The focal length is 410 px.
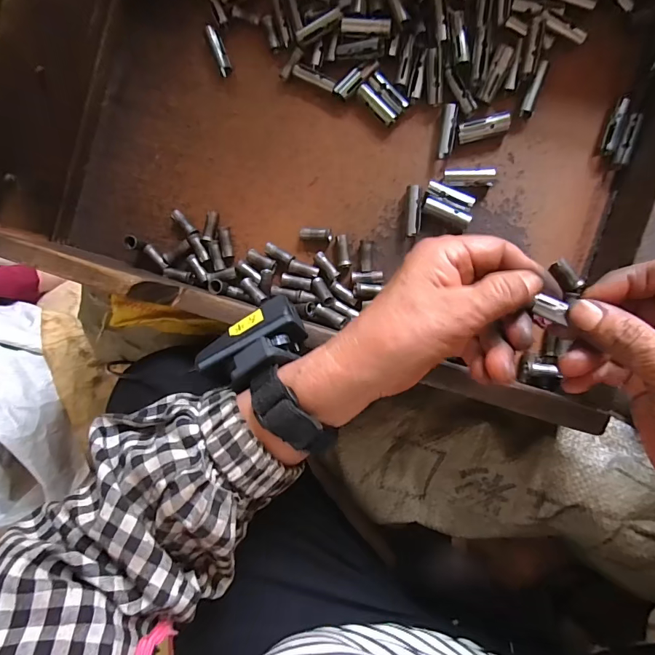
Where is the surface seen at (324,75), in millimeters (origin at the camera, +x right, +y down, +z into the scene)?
(-3, -197, 322)

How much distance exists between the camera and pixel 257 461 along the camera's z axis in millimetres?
236

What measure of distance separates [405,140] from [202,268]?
194 millimetres

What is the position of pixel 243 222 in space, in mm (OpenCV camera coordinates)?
(-71, -89, 348)

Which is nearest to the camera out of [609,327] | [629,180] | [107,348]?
[609,327]

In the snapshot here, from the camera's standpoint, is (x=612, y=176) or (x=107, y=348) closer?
(x=612, y=176)

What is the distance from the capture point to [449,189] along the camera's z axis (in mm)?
309

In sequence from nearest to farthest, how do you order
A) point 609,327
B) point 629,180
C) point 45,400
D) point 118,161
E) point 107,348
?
point 609,327 < point 629,180 < point 118,161 < point 107,348 < point 45,400

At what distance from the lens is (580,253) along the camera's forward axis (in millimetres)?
309

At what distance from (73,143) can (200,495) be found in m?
0.310

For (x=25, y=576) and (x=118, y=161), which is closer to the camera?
(x=25, y=576)

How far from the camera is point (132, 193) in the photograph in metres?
0.360

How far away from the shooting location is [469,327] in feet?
0.693

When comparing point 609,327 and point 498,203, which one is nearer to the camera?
point 609,327

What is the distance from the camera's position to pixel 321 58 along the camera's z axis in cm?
32.2

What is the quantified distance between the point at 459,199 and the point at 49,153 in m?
0.323

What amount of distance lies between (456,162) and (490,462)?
0.774 feet

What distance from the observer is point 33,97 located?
29.9 centimetres

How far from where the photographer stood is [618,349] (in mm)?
200

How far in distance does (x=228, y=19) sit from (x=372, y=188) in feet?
0.592

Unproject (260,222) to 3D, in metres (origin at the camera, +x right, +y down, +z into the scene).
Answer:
(-0.056, -0.088, 0.346)

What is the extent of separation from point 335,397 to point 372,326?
0.148 ft

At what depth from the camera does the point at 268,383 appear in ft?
0.784
